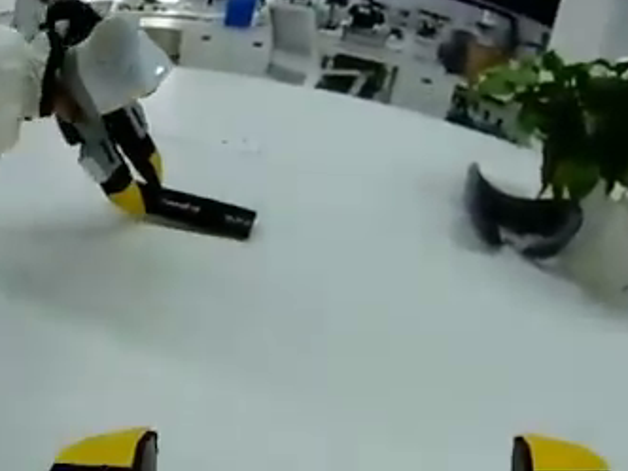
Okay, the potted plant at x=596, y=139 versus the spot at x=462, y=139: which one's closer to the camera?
Going with the potted plant at x=596, y=139.
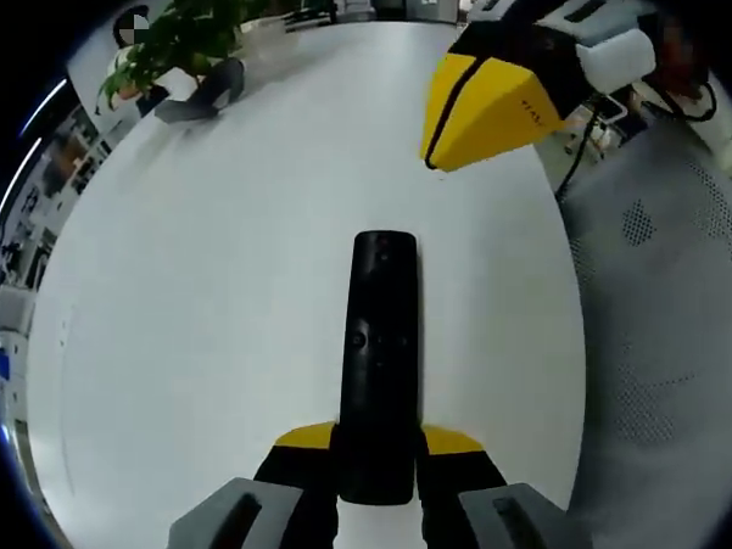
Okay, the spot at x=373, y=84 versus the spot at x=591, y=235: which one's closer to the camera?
Going with the spot at x=591, y=235.
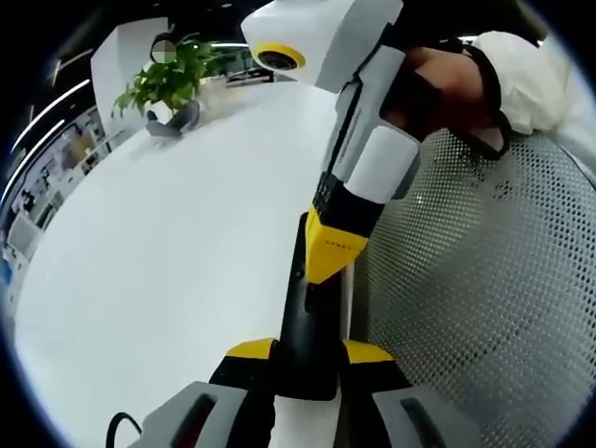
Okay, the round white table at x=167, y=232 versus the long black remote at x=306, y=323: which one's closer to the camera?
Going with the long black remote.
